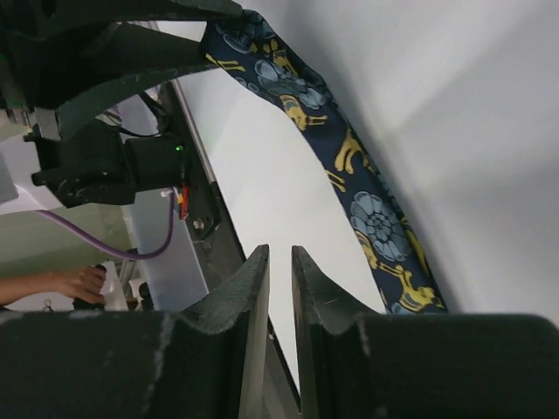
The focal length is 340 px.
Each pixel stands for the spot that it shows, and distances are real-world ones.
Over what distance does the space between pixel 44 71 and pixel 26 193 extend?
220 millimetres

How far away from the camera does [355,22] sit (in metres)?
0.198

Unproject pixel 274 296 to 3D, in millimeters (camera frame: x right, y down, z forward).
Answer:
(-5, 85, 311)

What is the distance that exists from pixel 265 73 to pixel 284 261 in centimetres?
15.4

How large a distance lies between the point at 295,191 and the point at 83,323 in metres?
0.239

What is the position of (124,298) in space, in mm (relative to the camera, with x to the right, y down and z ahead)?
(-411, 251, 887)

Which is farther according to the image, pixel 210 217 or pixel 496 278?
pixel 210 217

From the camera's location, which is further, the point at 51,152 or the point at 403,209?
the point at 51,152

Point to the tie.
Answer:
[367, 201]

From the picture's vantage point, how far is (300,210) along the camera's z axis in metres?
0.267

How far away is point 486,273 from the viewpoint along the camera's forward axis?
0.160m

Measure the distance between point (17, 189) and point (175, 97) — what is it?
0.623 feet

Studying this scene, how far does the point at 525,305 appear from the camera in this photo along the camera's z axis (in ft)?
0.484

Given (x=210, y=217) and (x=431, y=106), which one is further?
(x=210, y=217)

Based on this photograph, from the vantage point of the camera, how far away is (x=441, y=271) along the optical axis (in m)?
0.179

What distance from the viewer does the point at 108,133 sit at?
350mm

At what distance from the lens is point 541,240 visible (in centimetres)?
13.9

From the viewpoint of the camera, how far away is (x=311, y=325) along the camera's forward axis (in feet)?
0.211
